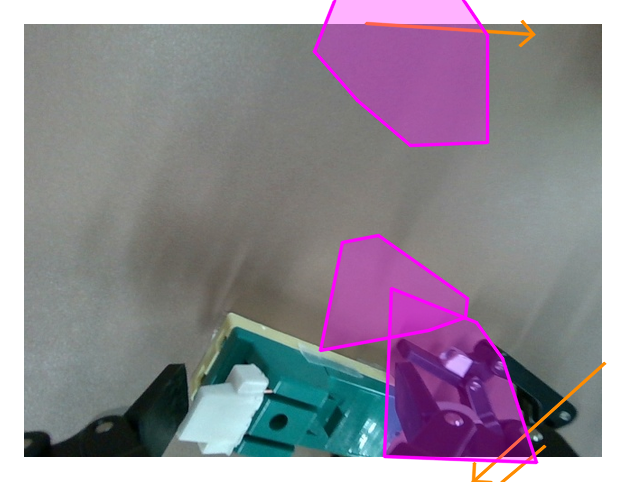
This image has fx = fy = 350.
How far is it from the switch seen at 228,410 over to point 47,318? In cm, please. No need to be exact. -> As the crow flies, the switch seen at 228,410 to point 47,318 is 9 cm.
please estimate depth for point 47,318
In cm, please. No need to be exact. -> Along the camera's viewing axis, point 47,318 is 16 cm out.
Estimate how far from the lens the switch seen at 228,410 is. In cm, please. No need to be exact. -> The switch seen at 228,410 is at a depth of 14 cm.
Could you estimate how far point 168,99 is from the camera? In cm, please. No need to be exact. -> The estimated depth of point 168,99 from the camera is 15 cm.
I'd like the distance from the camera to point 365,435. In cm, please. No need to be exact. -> Point 365,435 has a depth from the camera of 19 cm.
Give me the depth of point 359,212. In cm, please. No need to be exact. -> Point 359,212 appears at a camera distance of 20 cm.
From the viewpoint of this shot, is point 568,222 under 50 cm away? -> Yes.
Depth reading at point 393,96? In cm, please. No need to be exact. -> The estimated depth of point 393,96 from the camera is 19 cm.
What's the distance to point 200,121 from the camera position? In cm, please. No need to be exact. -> The camera's distance to point 200,121 comes out to 16 cm.
